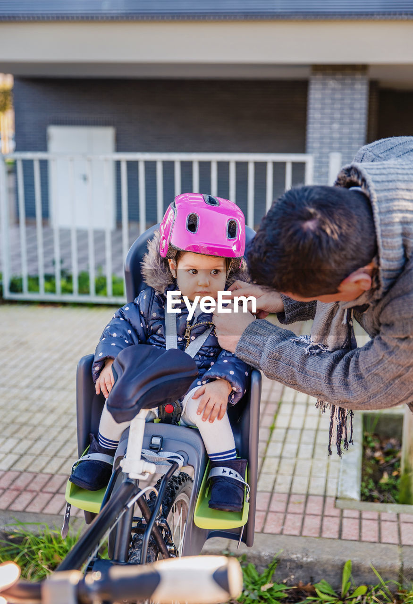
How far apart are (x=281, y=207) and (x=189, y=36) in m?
7.83

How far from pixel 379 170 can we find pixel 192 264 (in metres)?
0.84

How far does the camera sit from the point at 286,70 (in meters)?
11.0

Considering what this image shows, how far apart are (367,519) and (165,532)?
137cm

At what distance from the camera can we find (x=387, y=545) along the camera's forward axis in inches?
103

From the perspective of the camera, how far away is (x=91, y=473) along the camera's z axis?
205 centimetres

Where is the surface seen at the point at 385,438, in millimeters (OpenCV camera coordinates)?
(1198, 912, 4055)

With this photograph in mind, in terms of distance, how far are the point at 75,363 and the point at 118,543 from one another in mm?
3545

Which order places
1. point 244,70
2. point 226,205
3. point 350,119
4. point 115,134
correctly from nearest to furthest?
1. point 226,205
2. point 350,119
3. point 244,70
4. point 115,134

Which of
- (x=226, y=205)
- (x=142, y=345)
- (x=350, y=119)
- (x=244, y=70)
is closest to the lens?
(x=142, y=345)

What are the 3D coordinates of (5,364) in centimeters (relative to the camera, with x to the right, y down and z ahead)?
(-165, 52, 496)

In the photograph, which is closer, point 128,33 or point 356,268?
point 356,268

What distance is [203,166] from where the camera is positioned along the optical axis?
15.0m

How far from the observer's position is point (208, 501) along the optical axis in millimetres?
1967

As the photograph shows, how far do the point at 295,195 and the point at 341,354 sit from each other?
0.55 m

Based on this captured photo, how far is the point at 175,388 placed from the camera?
1.65 metres

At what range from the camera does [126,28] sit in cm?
862

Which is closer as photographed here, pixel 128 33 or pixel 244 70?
pixel 128 33

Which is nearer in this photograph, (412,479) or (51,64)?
(412,479)

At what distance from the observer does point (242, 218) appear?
7.29 feet

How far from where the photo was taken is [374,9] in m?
7.80

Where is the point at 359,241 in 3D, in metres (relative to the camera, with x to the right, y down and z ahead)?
(0.36, -0.14, 1.43)

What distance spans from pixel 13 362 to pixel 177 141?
1083 cm
